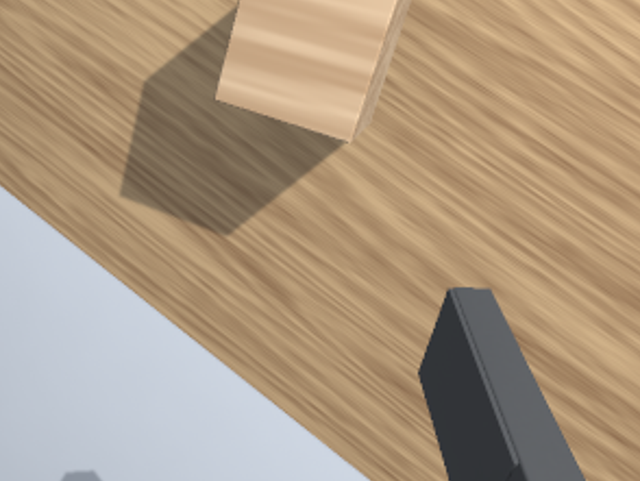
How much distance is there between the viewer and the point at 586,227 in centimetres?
21.6

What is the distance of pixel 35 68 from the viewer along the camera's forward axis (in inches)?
9.22

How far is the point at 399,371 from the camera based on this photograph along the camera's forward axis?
0.24 metres

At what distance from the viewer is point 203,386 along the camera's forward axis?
25.8cm
